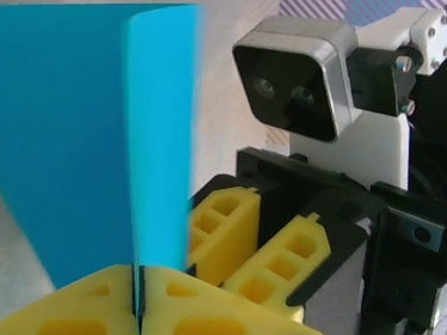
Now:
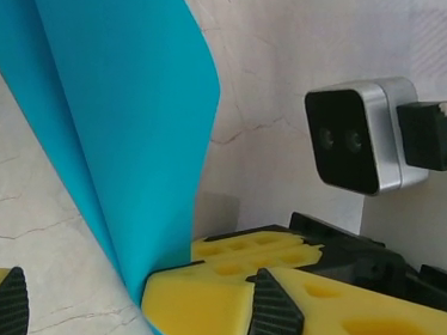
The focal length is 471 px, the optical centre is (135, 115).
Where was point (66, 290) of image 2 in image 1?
out of view
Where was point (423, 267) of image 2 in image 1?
moved
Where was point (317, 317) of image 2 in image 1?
on the gripper
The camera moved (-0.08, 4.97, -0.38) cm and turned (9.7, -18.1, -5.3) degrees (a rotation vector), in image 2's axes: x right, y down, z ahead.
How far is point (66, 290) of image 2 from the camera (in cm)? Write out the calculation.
Match in image 1: out of view, so can't triangulate
Estimated depth ≈ 15.2 cm
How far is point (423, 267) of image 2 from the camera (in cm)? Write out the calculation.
Match in image 1: it moved, so can't triangulate
Estimated depth ≈ 16.8 cm
